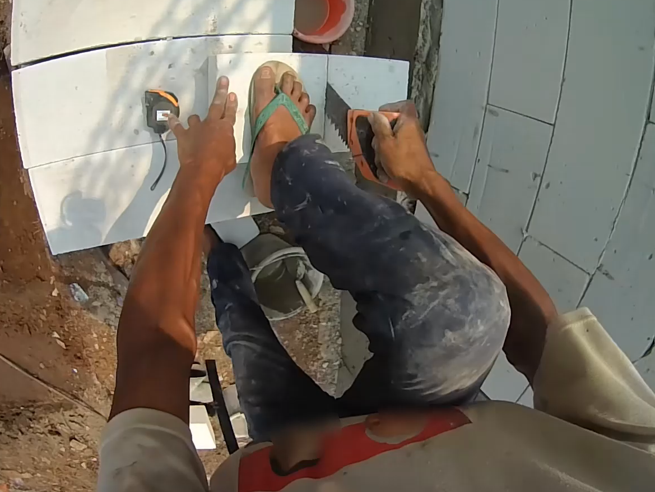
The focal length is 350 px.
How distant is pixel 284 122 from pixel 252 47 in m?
0.200

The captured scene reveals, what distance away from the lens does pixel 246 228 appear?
1.122 metres

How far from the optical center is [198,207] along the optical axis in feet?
1.200

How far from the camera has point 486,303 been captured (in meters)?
0.220

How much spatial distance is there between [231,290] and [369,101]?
0.593 meters

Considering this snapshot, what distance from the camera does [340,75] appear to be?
1.984ft

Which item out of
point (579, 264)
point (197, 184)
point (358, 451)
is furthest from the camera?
point (579, 264)

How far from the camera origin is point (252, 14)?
1.794ft

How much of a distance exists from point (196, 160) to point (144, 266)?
16.7cm

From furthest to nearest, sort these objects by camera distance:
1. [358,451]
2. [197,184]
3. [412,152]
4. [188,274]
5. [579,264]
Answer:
[579,264] > [412,152] > [197,184] > [188,274] > [358,451]

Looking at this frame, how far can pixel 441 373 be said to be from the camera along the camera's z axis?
0.774 ft

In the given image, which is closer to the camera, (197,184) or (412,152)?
(197,184)

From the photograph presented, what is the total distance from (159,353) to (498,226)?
2.580 feet

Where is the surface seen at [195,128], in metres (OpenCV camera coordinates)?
(-0.197, -0.168, 0.461)

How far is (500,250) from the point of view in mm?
362

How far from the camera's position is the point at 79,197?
0.553 metres

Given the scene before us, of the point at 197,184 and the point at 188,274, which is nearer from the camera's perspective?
the point at 188,274

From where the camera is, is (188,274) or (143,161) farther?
(143,161)

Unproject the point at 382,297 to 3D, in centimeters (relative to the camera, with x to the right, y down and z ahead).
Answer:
(4.1, 3.9, 25.9)

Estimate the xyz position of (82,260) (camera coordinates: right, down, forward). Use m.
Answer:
(-0.851, 0.074, 0.981)

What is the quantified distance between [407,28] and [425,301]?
92.9 cm

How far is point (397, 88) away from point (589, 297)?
0.619 metres

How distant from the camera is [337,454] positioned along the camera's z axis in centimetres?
23.7
